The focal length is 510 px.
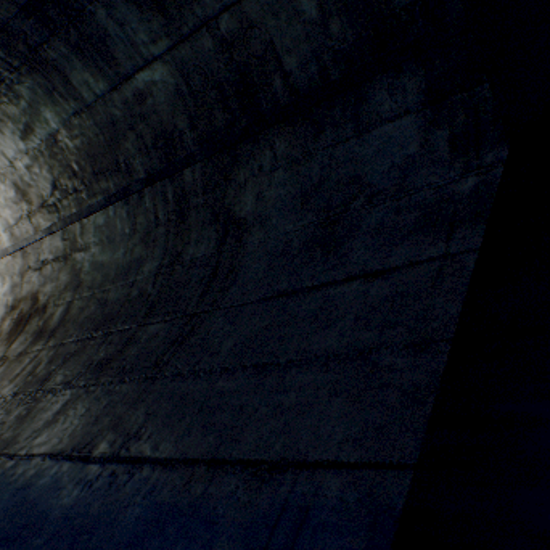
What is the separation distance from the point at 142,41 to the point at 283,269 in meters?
1.27

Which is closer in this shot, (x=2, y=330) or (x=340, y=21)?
(x=340, y=21)

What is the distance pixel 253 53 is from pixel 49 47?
3.45ft

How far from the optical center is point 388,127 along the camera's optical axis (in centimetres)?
183

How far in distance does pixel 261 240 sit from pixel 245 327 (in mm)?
481

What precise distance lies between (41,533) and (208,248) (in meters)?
1.29

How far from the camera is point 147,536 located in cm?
111

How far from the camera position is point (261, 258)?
201cm

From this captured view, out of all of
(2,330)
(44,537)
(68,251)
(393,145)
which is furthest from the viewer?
(2,330)

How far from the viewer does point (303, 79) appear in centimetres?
207

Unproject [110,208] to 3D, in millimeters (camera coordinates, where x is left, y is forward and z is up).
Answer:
(887, 2952, 351)

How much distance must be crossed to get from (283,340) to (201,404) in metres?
0.30

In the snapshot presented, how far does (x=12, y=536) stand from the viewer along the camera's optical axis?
1.42 m

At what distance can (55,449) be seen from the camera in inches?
68.2

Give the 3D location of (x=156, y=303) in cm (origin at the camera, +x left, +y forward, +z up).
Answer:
(51, 233, -13)

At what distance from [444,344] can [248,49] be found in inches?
62.0

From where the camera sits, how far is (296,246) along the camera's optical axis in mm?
1904

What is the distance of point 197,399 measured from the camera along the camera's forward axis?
149cm

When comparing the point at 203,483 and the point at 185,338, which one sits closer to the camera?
the point at 203,483

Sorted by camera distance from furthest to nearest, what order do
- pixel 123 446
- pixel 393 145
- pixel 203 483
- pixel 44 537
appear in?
pixel 393 145
pixel 123 446
pixel 44 537
pixel 203 483

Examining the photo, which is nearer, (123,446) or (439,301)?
(439,301)

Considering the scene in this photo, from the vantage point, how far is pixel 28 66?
271cm

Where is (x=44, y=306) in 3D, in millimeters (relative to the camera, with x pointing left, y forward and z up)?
(1378, 3241, -206)
